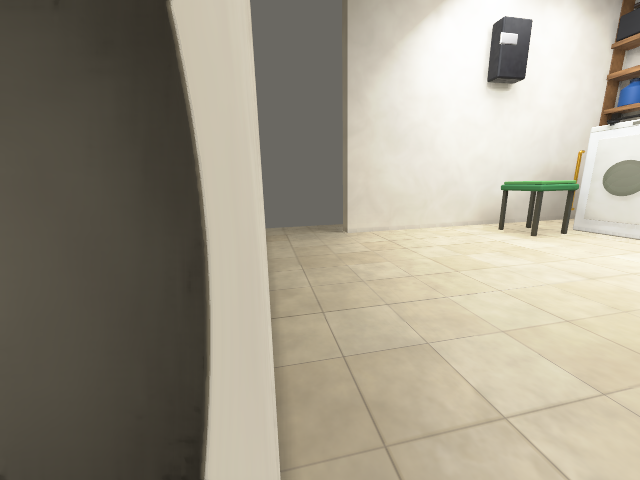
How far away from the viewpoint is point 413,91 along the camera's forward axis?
2.699m

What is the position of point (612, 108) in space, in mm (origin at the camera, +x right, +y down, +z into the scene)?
(3488, -1568, 3142)

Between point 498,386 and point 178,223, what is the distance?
866mm

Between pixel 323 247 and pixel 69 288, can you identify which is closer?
pixel 69 288

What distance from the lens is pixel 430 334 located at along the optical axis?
952mm

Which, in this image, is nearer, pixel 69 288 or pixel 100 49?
pixel 69 288

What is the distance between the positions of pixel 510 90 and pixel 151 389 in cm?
394.4

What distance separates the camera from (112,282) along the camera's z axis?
0.474 ft

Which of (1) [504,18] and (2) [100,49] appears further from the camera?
(1) [504,18]

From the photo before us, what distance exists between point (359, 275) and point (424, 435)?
1013mm

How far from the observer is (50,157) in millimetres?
108

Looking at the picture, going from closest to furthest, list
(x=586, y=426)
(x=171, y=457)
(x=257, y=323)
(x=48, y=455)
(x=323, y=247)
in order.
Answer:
(x=257, y=323) → (x=48, y=455) → (x=171, y=457) → (x=586, y=426) → (x=323, y=247)

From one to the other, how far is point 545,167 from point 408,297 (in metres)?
3.270

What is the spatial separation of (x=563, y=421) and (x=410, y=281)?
2.869ft

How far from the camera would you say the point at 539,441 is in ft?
1.828

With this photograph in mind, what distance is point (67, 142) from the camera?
0.118m

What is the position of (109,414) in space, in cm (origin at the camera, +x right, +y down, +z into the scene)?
(-10.7, 8.9, 13.4)

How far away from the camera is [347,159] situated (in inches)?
106.46

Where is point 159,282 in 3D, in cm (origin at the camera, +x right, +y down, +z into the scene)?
(-12.5, 3.3, 20.6)

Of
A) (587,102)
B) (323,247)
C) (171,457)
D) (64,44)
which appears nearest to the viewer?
(64,44)

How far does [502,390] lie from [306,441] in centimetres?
52.6

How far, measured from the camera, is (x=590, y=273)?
4.960 ft

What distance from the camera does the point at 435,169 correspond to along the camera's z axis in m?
2.927
